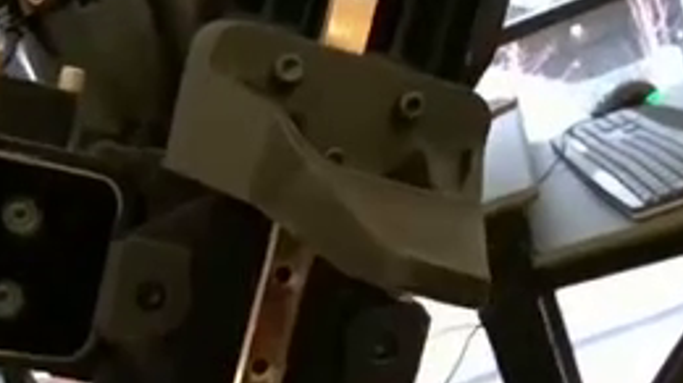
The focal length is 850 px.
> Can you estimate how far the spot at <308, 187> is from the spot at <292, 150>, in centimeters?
0.8 centimeters.
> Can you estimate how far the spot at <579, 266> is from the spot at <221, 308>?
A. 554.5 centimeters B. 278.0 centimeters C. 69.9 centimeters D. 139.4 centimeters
C
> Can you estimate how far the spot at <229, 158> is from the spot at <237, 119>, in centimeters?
0.8 centimeters.
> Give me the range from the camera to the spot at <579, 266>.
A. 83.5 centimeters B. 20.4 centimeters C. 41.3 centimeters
A
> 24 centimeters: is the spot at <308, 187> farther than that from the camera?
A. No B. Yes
A
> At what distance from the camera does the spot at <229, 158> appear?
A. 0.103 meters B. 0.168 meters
B
